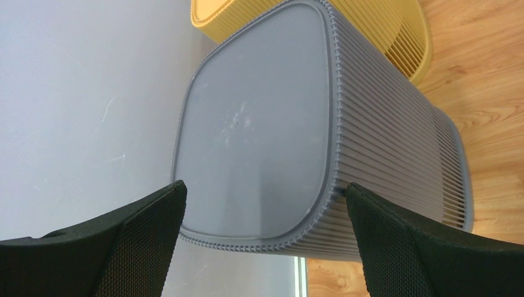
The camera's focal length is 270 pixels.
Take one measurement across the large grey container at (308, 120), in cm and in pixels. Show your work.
Actual size ≈ 35.3 cm
Opposite edges: (181, 117), (460, 141)
Size in the image = √((460 − 181)² + (141 − 117)²) = 280 px
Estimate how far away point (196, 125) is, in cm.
26.9
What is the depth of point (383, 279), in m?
0.100
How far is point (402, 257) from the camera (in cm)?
8.6
